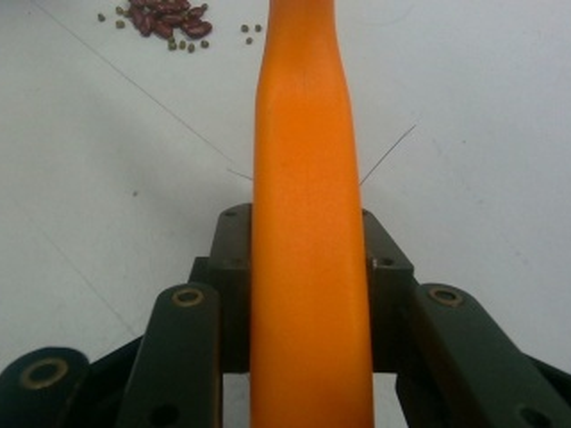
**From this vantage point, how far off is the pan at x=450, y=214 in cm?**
I can't see the pan here.

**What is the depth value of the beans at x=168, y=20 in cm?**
Somewhere near 24.3 cm.

